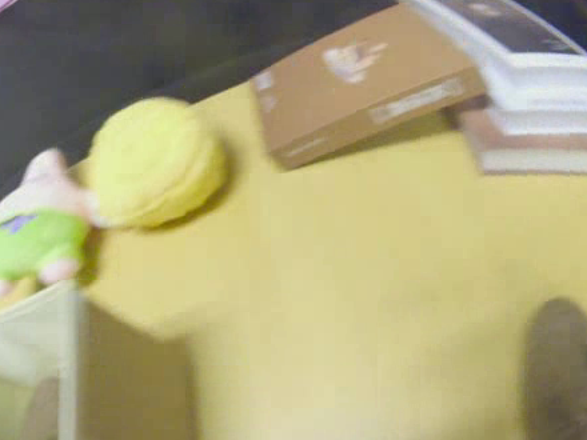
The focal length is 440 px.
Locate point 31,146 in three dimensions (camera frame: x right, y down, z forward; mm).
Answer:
(-466, -185, 716)

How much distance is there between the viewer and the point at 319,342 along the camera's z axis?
0.37 metres

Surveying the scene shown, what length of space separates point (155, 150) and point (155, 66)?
353mm

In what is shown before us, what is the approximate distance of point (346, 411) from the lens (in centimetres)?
31.9

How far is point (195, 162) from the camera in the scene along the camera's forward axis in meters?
0.45

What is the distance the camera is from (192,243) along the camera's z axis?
0.48 meters

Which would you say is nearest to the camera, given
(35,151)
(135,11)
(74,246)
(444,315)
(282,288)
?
(444,315)

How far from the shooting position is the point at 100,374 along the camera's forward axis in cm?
23.6

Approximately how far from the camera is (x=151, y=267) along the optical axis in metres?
0.48

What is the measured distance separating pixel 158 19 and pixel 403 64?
0.43m

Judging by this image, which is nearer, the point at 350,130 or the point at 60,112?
the point at 350,130

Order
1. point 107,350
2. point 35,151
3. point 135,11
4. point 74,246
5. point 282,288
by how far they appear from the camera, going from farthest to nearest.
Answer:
point 35,151
point 135,11
point 74,246
point 282,288
point 107,350

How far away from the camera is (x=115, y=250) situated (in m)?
0.51

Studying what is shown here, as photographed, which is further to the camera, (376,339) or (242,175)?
(242,175)

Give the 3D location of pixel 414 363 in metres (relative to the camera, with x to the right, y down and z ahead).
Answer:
(0.105, 0.118, 0.331)

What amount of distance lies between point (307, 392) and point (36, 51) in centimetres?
70.6

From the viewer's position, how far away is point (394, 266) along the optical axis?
39.3cm

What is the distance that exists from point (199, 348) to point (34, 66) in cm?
61.1

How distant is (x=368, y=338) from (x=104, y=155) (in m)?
0.36

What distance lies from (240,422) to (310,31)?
69.6 cm

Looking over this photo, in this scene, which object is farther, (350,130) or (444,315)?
(350,130)

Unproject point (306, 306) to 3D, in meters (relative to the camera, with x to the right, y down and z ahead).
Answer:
(0.013, 0.086, 0.392)

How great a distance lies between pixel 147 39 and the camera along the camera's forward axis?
66.6 centimetres
